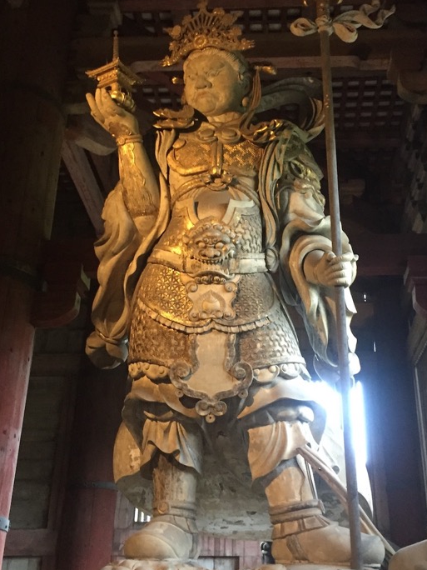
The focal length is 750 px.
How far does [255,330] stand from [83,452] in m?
4.19

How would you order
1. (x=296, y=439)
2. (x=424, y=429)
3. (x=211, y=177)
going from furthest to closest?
1. (x=424, y=429)
2. (x=211, y=177)
3. (x=296, y=439)

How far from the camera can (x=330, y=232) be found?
292 centimetres

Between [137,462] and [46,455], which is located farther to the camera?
[46,455]

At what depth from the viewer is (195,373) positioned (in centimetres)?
262

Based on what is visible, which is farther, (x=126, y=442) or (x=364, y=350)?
(x=364, y=350)

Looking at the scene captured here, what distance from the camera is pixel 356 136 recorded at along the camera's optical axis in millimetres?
6062

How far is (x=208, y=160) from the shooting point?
3.03 metres

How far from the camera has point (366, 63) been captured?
4653mm

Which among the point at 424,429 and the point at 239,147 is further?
the point at 424,429

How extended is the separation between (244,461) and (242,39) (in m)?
1.72

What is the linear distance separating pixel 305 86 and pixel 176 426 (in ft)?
5.27

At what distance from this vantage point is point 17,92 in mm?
4333

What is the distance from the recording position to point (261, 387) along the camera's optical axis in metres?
2.59

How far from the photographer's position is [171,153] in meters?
3.10

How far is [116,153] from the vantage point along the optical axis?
20.4 ft

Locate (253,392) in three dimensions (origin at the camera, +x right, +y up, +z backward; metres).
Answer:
(0.14, -0.37, -2.60)

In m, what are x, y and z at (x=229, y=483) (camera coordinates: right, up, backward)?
(0.06, -0.76, -2.88)

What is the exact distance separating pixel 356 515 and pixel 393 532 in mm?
3990

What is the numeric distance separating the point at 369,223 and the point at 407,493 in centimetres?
230

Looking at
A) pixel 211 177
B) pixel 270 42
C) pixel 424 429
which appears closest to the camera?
pixel 211 177

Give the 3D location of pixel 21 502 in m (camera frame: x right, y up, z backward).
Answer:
(-1.66, -1.88, -6.56)

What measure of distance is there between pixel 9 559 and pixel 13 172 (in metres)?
3.62
